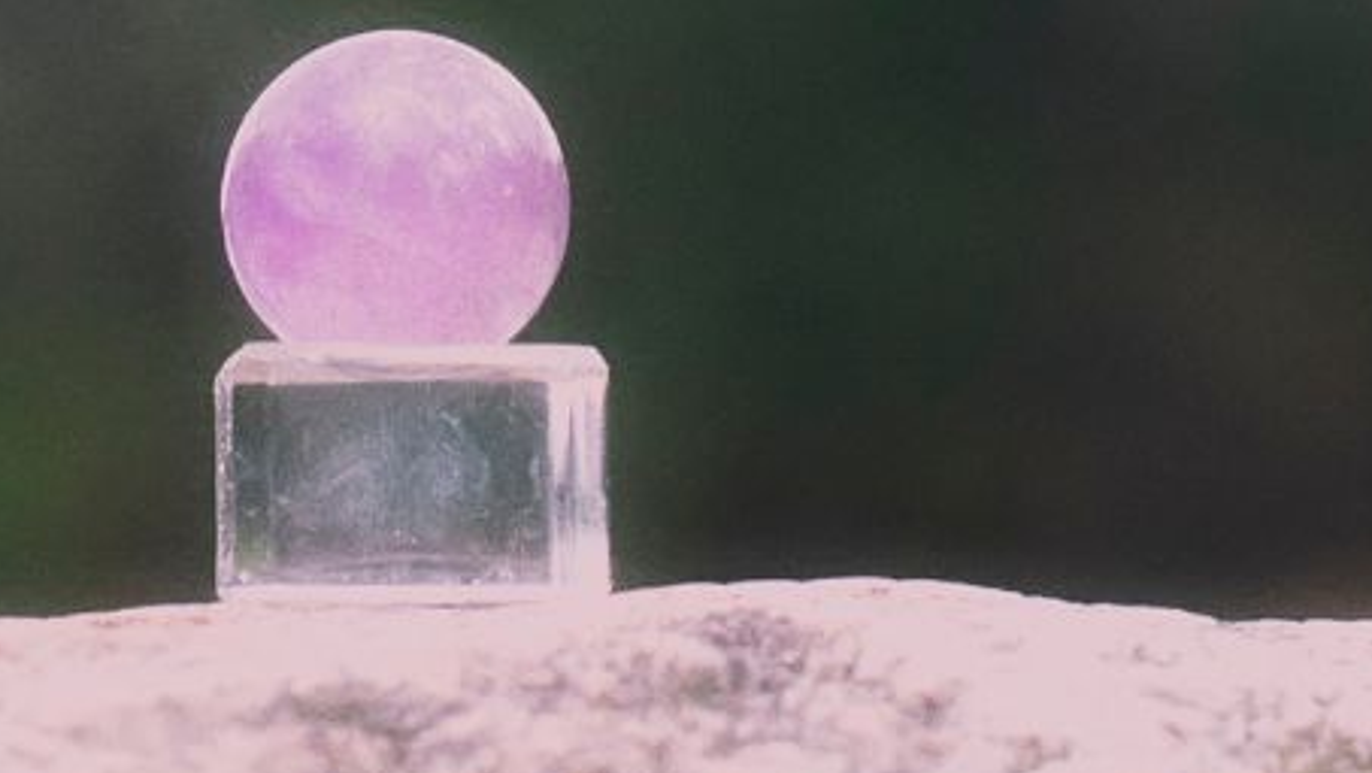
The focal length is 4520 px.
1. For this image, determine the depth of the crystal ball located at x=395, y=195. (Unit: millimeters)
It's roughly 578 millimeters from the lens.
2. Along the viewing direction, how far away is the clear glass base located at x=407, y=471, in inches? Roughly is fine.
Around 23 inches.
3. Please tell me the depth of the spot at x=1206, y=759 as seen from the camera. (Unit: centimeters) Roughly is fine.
Looks like 46 centimeters.
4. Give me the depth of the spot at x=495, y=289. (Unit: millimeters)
The depth is 586 millimeters.
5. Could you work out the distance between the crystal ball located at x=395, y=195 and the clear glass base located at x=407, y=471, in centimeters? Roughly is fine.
The distance is about 4 centimeters.
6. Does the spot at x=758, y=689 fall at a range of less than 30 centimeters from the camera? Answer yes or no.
No
